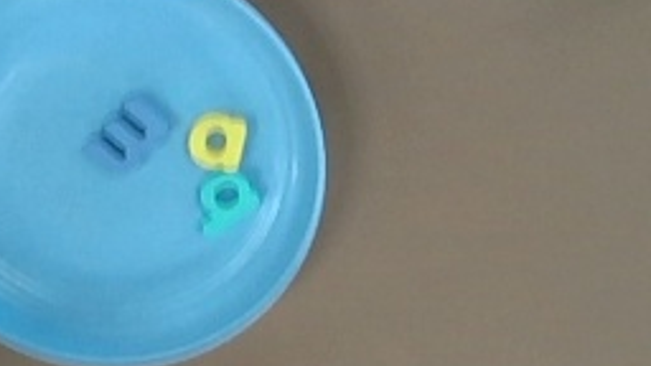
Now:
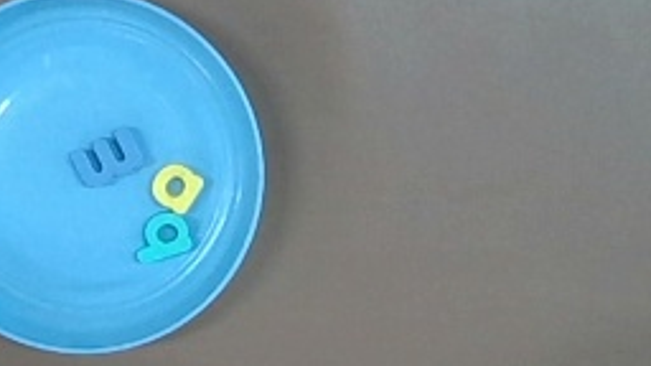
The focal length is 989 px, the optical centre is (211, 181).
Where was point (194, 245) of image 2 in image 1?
[261, 198]
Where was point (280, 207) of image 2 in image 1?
[344, 116]
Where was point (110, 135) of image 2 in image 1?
[121, 109]
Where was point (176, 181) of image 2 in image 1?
[215, 136]
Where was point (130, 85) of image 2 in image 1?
[119, 43]
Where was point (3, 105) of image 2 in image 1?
out of view
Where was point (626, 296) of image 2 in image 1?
out of view
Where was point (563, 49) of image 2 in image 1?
out of view
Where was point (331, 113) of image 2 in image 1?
out of view
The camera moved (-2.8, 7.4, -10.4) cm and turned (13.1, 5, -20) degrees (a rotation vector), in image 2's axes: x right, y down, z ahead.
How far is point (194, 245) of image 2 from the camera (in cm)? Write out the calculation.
Match in image 1: (261, 198)
Lens distortion: small
With the camera's turn undone = (261, 198) rotated by (-13.1, -5, 20) degrees = (127, 426)
Disparity in y = 426 - 245 = 181 px
Pixels from centre = 426 - 181 = 245 px
Depth = (focal length · move down - pixels from centre · move ahead) / disparity = (989 · 7.4 - 245 · (-10.4)) / 181 = (7318.6 - (-2548)) / 181 = 9866.6 / 181 = 54.5 cm
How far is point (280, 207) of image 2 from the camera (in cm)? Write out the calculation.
Match in image 1: (344, 116)
Lens distortion: small
With the camera's turn undone = (344, 116) rotated by (-13.1, -5, 20) degrees = (234, 374)
Disparity in y = 374 - 207 = 167 px
Pixels from centre = 374 - 181 = 193 px
Depth = (focal length · move down - pixels from centre · move ahead) / disparity = (989 · 7.4 - 193 · (-10.4)) / 167 = (7318.6 - (-2007.2)) / 167 = 9325.8 / 167 = 55.8 cm
